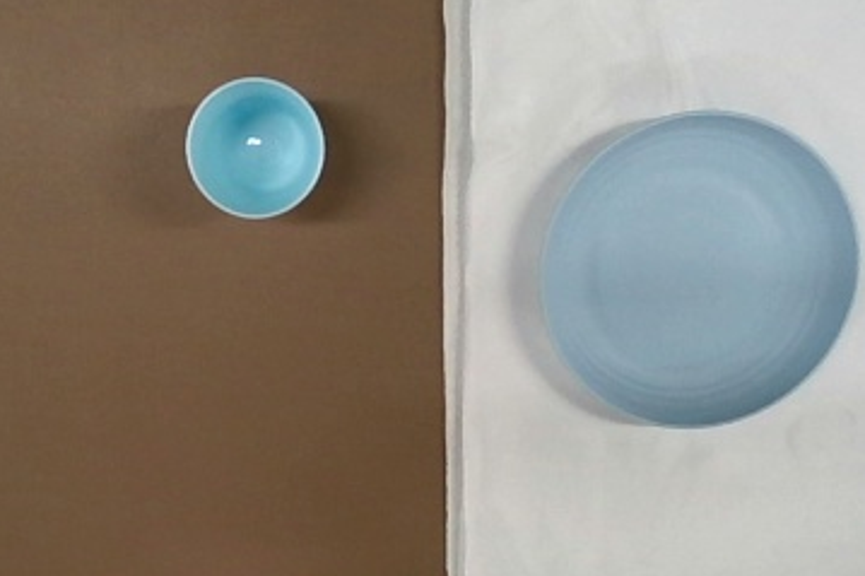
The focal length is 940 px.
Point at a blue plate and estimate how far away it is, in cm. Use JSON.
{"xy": [697, 266], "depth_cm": 59.4}
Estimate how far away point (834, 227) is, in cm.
58.3
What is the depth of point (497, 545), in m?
0.635
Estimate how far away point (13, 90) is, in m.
0.592
